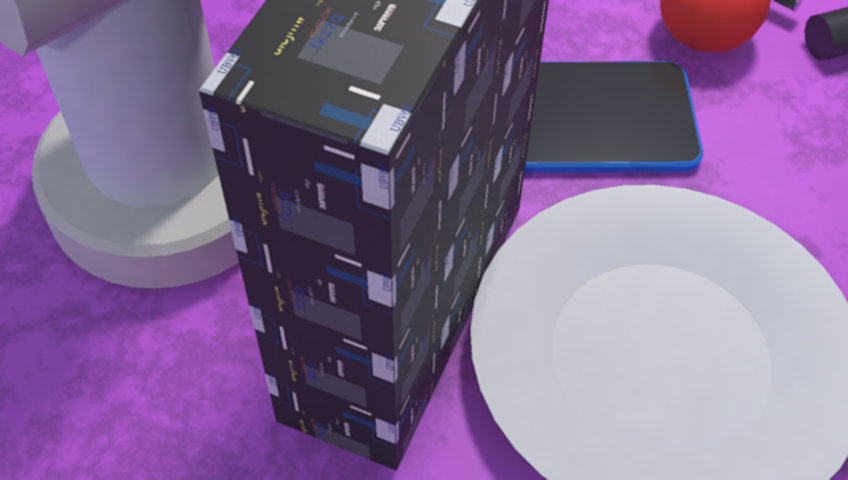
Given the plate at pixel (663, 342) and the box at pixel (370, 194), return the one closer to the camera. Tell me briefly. The box is in front.
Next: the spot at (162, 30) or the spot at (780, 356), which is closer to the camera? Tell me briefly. The spot at (162, 30).
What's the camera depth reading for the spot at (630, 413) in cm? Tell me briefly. The camera is 48.3 cm from the spot at (630, 413).
